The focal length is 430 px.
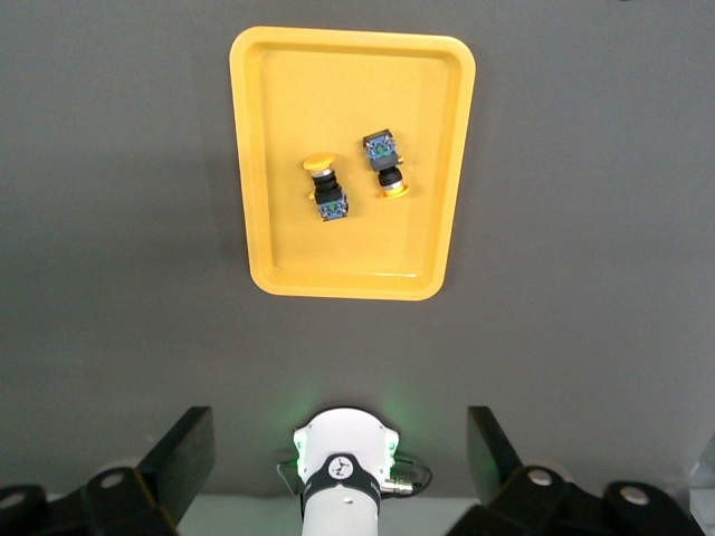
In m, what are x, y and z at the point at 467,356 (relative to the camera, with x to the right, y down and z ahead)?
(0.174, 0.142, 0.703)

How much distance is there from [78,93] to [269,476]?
73.5 centimetres

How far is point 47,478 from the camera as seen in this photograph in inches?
34.61

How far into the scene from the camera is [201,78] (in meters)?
0.501

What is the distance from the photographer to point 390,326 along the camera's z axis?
2.212 ft

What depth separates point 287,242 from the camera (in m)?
0.603

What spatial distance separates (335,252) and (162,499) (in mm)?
505

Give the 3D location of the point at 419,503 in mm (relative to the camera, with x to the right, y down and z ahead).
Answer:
(124, 491, 904)

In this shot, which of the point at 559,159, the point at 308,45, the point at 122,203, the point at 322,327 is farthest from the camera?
the point at 322,327

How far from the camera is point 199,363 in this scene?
0.718 metres

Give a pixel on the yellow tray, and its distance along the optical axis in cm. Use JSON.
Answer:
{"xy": [335, 257], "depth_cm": 61.4}

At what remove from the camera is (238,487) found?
0.885 metres

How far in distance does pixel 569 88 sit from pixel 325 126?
0.289 meters

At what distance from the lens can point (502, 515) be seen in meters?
0.085

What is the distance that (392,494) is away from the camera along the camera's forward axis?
861 millimetres

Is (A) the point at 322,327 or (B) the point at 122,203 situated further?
(A) the point at 322,327

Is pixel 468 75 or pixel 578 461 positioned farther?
pixel 578 461

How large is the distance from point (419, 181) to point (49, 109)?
0.463 m
